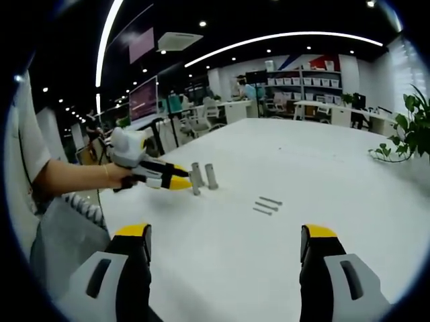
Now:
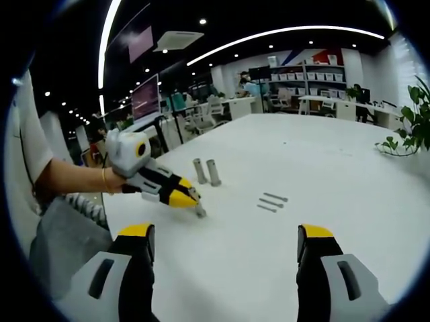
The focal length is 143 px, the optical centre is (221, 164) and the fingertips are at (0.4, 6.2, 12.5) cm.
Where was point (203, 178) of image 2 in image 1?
[200, 181]
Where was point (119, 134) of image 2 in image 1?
[124, 130]
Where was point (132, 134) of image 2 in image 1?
[135, 131]
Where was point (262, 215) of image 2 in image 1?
[258, 218]
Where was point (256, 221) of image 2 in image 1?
[253, 223]
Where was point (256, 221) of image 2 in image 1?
[252, 223]
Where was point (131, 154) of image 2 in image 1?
[137, 147]
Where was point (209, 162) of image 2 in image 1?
[207, 166]
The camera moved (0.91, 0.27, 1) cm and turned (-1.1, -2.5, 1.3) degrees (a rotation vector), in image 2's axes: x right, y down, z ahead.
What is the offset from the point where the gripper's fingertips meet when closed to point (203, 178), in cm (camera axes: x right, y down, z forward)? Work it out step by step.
In image 1: (200, 181)
Lens distortion: small
With the camera's turn undone = (200, 181) rotated by (1.1, 2.5, -1.3) degrees = (207, 179)
Shift in x = 207 − 203 = 4 px, too small to triangulate
Depth by eye ≈ 36.6 cm
Right of the camera ≈ -4.8 cm
Down from the camera ≈ 3.6 cm
Offset = (right, down, depth) − fingertips = (-4.8, 3.6, 36.6) − (0.4, 6.2, 12.5) = (-5.2, -2.6, 24.1) cm
Is that point where the fingertips would close? no
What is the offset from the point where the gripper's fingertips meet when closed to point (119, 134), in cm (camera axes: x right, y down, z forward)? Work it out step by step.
In image 1: (124, 130)
Lens distortion: too large to triangulate
Depth by eye ≈ 19.9 cm
Right of the camera ≈ -17.8 cm
Down from the camera ≈ -5.2 cm
Offset = (right, down, depth) − fingertips = (-17.8, -5.2, 19.9) − (0.4, 6.2, 12.5) = (-18.2, -11.4, 7.4) cm
Is that point where the fingertips would close? no
